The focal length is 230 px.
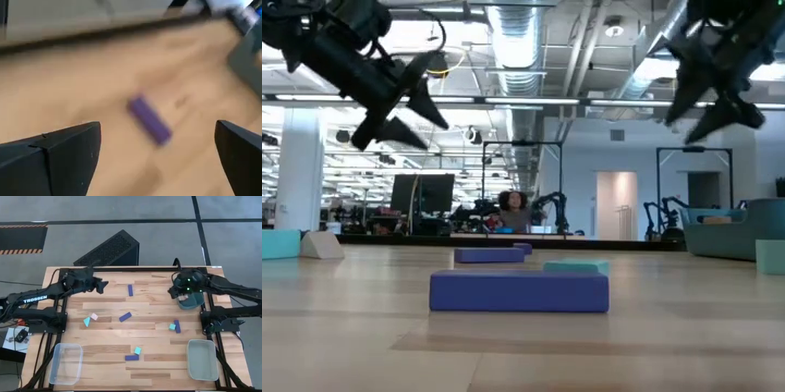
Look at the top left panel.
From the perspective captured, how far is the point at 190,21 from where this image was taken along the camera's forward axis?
52.4 centimetres

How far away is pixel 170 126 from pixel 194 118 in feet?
0.185

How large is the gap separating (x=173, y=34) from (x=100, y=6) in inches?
57.27

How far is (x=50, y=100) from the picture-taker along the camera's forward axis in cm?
28.4

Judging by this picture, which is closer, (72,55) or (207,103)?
(72,55)

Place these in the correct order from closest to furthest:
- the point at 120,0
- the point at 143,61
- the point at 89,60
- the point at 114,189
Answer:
the point at 114,189 < the point at 89,60 < the point at 143,61 < the point at 120,0

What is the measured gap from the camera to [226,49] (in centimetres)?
54.7

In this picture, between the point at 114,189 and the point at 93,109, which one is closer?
the point at 114,189

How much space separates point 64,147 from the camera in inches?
2.98

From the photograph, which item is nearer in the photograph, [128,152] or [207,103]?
[128,152]

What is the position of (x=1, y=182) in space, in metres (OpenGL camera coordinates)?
(-0.023, -0.015, -0.043)

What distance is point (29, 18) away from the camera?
1.416 meters

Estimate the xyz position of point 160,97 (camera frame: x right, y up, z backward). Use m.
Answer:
(0.048, 0.001, -0.370)

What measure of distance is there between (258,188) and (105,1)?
6.386 feet

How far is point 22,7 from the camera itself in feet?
4.709

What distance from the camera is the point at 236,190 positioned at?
89 millimetres

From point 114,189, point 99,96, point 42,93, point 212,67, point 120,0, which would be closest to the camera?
point 114,189

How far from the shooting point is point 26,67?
0.293m

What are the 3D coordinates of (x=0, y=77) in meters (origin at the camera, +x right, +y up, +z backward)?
(-0.151, 0.024, -0.271)

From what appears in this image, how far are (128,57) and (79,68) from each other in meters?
0.092

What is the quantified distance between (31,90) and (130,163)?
14.7 cm

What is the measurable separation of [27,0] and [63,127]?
1497mm

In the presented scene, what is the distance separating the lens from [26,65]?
0.962 ft
